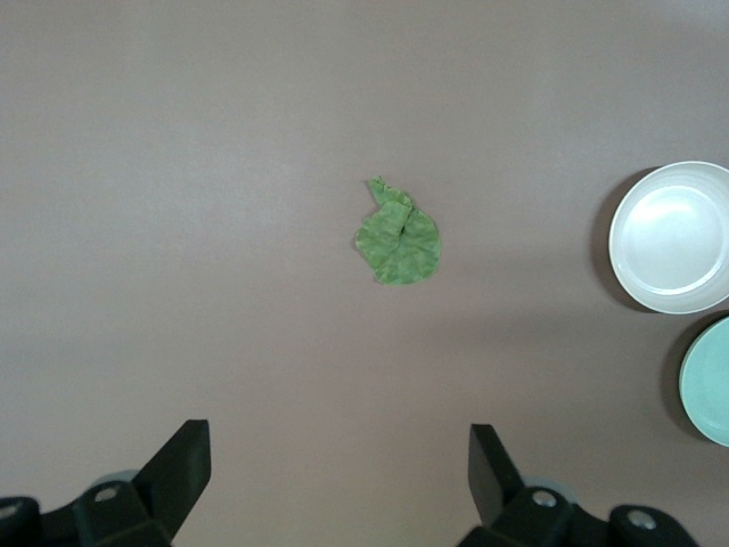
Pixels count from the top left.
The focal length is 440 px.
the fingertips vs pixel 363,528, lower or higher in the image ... higher
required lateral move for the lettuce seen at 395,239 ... right
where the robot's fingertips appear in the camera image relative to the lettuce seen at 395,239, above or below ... below
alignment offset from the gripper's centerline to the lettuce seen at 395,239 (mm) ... right 46 / up 76
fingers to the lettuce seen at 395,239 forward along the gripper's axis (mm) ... 430
